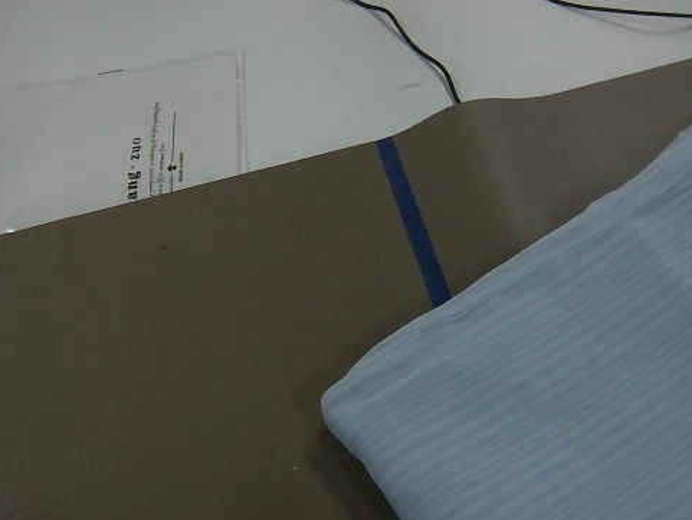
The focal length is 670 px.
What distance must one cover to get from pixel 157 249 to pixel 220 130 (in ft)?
0.712

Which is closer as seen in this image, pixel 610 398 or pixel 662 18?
pixel 610 398

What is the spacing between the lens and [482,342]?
0.302 m

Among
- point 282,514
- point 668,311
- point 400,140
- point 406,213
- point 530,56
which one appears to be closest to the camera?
point 282,514

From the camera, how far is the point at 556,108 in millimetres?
387

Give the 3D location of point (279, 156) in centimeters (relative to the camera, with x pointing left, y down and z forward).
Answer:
(5.3, -8.2, 53.3)

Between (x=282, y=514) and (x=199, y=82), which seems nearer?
(x=282, y=514)

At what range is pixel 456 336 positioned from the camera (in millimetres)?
302

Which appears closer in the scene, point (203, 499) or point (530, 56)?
point (203, 499)

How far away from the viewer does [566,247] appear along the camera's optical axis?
31.9 cm

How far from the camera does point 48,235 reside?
1.250ft

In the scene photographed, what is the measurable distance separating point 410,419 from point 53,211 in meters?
0.369

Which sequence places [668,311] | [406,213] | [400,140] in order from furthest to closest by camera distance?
[400,140]
[406,213]
[668,311]

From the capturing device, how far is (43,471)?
302 mm

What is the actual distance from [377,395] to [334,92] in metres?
0.345

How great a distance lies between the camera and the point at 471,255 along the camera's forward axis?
13.38 inches

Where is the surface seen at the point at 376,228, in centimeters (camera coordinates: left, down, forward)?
(-1.6, -1.7, 35.6)

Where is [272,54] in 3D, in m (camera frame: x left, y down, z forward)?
(0.066, -0.186, 0.607)

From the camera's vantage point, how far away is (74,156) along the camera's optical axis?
559 millimetres

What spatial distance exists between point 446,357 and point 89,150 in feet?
1.292

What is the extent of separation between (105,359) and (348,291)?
0.125 m

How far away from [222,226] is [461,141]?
0.141 meters

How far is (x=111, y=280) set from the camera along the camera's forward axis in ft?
1.174
